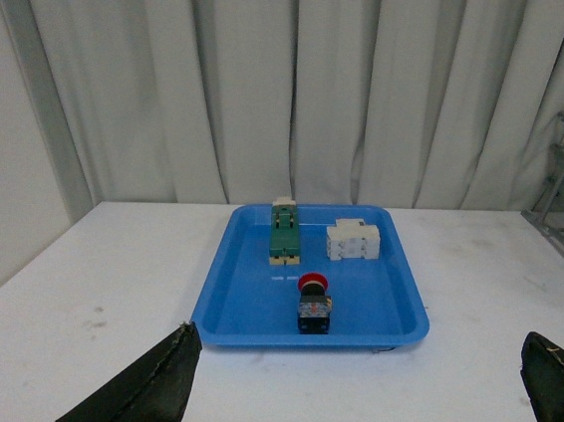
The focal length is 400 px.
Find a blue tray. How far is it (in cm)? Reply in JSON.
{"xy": [249, 298], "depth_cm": 52.3}
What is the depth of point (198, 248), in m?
0.63
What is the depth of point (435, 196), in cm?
73.3
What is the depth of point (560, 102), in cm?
62.0
